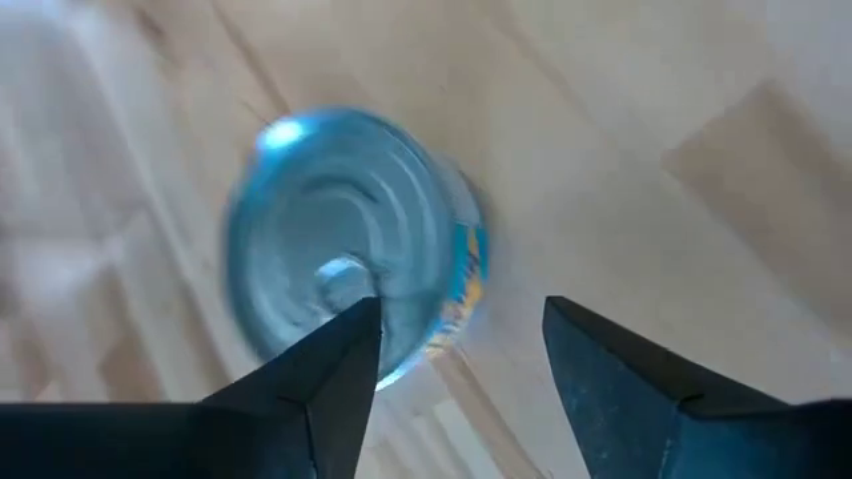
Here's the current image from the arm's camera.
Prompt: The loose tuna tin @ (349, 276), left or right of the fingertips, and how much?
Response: Left 34 millimeters

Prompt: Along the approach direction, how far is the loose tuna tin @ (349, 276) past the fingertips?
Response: Approx. 23 millimeters

